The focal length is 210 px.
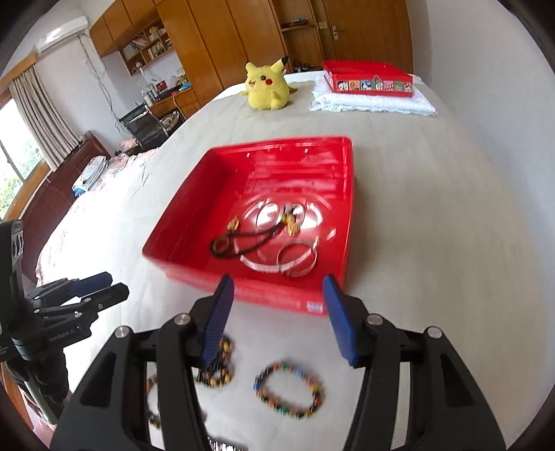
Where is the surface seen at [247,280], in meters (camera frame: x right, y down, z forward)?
(-0.027, 0.047, 0.182)

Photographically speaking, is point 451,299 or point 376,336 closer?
point 376,336

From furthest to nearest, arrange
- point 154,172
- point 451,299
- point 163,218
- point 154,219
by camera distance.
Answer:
point 154,172 → point 154,219 → point 163,218 → point 451,299

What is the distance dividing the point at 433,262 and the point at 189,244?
1.143 ft

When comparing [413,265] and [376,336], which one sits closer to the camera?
[376,336]

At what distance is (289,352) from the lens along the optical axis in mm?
193

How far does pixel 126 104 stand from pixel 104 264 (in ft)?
9.963

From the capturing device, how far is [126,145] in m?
2.041

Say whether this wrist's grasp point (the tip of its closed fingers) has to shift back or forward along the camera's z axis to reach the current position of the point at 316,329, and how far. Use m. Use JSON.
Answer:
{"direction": "forward", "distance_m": 0.073}

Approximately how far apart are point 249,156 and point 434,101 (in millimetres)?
623

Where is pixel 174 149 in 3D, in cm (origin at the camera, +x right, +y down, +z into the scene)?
(-32.8, -24.7, 58.1)

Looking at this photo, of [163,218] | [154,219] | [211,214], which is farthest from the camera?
[154,219]

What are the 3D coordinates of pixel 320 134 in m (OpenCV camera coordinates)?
(0.090, -0.200, 0.419)

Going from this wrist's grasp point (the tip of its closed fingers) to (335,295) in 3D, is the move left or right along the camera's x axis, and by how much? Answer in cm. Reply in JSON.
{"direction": "right", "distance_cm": 2.6}

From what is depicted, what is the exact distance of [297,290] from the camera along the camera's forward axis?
0.165m

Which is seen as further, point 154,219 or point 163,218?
point 154,219

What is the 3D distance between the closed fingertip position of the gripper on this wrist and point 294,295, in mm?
46

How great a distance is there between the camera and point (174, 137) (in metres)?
0.656

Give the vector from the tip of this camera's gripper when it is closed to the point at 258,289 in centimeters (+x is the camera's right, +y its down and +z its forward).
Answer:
(-1.9, 1.9, 5.4)

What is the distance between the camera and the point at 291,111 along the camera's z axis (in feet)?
1.727

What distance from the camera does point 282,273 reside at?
0.251 m

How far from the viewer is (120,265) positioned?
1.099 ft

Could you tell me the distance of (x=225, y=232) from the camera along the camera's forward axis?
12.39 inches

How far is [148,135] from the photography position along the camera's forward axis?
6.470 feet

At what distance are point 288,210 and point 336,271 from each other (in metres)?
0.111

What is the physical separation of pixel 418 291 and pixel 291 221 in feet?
0.609

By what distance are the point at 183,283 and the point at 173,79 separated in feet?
10.808
